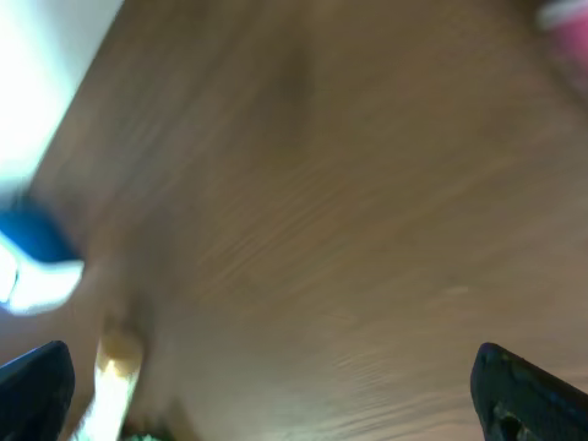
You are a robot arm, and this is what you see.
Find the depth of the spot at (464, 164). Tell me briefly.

Measured from the camera, the spot at (464, 164) is 241 mm away.

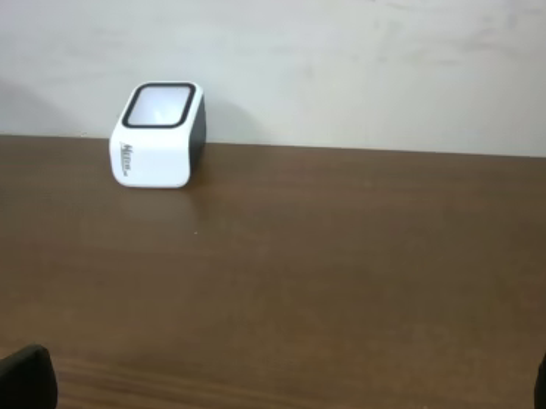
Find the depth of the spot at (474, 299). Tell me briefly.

Measured from the camera, the spot at (474, 299) is 368 mm away.

